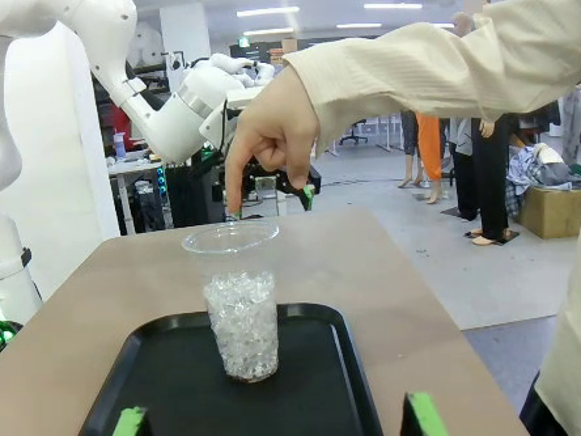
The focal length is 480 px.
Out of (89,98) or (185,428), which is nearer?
(185,428)

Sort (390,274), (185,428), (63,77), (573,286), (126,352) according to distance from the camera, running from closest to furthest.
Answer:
(185,428) < (573,286) < (126,352) < (390,274) < (63,77)

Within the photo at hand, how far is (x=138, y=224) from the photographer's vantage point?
3.54 metres

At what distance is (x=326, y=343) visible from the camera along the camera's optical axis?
488mm

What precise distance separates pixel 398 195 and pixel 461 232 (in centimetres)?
123.1

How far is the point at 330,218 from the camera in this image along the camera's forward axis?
0.93 m

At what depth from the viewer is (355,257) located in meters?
0.72

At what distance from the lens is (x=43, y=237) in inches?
74.58

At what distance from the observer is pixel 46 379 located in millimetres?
467

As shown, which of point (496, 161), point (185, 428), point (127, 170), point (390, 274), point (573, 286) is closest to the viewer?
point (185, 428)

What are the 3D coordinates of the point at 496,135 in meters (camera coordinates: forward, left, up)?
(3.215, -1.493, 0.611)

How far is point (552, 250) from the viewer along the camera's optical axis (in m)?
3.05

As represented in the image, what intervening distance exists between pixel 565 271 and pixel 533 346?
979mm

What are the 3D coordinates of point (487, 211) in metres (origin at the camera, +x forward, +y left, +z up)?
(3.328, -1.453, 0.071)

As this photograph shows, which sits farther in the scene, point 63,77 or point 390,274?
point 63,77

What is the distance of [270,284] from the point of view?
433 millimetres

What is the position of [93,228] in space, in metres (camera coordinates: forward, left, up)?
(1.920, 0.838, -0.035)

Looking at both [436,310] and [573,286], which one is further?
[436,310]

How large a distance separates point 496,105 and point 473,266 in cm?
274.0

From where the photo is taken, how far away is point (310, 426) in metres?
0.37

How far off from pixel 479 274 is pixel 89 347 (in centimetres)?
272.7

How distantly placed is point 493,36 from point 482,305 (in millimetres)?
2304

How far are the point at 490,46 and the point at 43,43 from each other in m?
1.79
